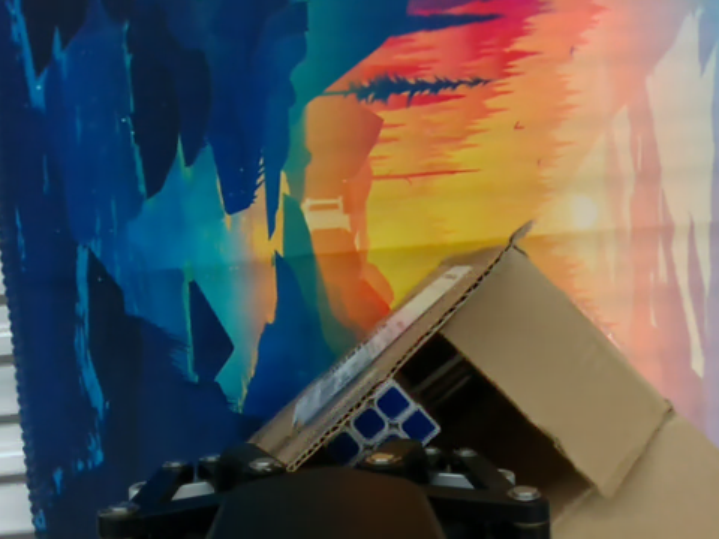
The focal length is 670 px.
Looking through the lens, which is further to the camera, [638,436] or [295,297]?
[295,297]

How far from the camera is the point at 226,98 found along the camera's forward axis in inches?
17.49

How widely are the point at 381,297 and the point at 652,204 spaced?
19.0cm

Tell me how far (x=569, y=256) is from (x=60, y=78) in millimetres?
355

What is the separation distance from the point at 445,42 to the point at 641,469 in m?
0.288

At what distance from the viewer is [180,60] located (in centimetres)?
44.2

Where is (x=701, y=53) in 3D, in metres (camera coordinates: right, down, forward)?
(0.227, -0.143, 0.463)

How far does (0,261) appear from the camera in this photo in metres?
0.434

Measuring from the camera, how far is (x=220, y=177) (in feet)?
1.455

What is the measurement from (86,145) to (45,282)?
9.3 centimetres

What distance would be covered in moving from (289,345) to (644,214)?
0.823ft

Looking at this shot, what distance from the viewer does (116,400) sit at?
0.438 meters

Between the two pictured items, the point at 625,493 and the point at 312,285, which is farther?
the point at 312,285

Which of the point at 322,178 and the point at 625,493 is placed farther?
the point at 322,178

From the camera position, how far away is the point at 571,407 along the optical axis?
0.306 m

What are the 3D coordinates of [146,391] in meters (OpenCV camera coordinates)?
(-0.141, 0.080, 0.439)

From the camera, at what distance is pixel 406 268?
0.450m

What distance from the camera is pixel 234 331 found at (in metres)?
0.443

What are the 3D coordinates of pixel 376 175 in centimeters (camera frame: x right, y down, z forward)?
(1.1, -6.2, 45.0)

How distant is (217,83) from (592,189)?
0.257m

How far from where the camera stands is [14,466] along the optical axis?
1.421ft
